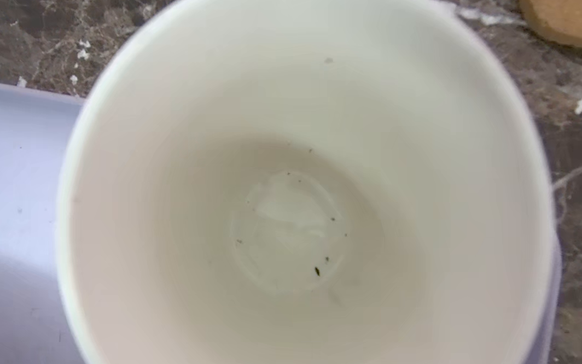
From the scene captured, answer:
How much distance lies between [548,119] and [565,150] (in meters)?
0.01

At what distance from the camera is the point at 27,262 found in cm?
16.0

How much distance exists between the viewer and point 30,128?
16.6 centimetres

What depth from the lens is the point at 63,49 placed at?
0.17m

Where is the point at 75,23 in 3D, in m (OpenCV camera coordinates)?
(-0.106, -0.072, 0.176)

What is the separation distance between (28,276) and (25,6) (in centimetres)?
12.4

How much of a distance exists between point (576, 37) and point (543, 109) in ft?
0.10

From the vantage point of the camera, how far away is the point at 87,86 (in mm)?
173

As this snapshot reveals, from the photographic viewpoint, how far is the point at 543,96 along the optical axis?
17.8 centimetres

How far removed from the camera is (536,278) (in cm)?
6.0

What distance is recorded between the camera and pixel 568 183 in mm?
174

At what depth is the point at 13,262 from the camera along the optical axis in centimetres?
16.0

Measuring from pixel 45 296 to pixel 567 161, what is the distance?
0.24m

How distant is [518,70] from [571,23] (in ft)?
0.08

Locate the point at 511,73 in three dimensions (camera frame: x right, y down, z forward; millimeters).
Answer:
(96, -44, 178)

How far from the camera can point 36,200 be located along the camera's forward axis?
16.3cm

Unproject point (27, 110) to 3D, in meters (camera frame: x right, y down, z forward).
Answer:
(-0.125, -0.031, 0.165)
